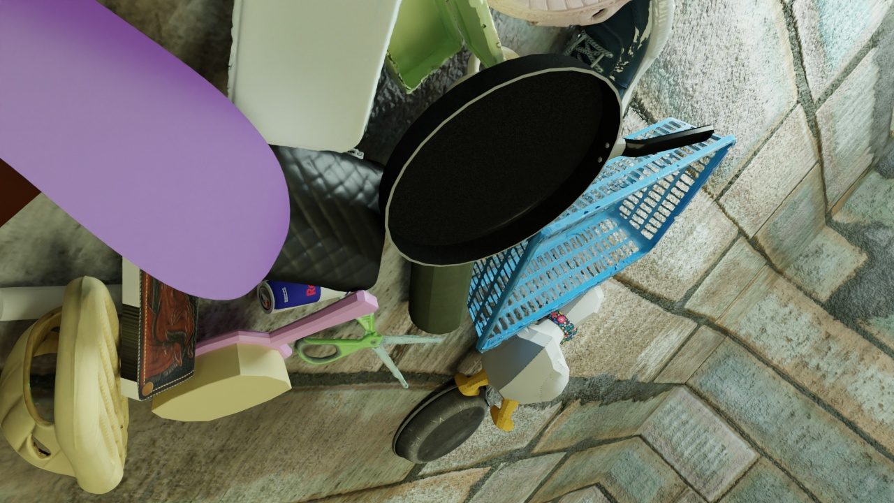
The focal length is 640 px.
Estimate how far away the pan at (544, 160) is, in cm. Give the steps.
Edges: (384, 223), (710, 127)
Actual size parallel to the image plane ≈ 30.6 cm
Apparent size = sqrt((710 - 384)^2 + (223 - 127)^2) = 340 px
Distance = focal length * actual size / apparent size = 640 * 30.6 / 340 = 57.6 cm
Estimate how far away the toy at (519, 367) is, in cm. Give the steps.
Edges: (460, 392), (602, 290)
Actual size parallel to the image plane ≈ 26.4 cm
Apparent size = sqrt((602 - 460)^2 + (392 - 290)^2) = 175 px
Distance = focal length * actual size / apparent size = 640 * 26.4 / 175 = 96.5 cm
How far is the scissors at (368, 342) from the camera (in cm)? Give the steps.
Edges: (294, 347), (442, 338)
Actual size parallel to the image plane ≈ 16.8 cm
Apparent size = sqrt((442 - 294)^2 + (347 - 338)^2) = 148 px
Distance = focal length * actual size / apparent size = 640 * 16.8 / 148 = 72.6 cm
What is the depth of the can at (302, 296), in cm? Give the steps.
Edges: (256, 293), (347, 293)
Actual size parallel to the image plane ≈ 9.0 cm
Apparent size = 347 - 256 = 91 px
Distance = focal length * actual size / apparent size = 640 * 9.0 / 91 = 63.3 cm
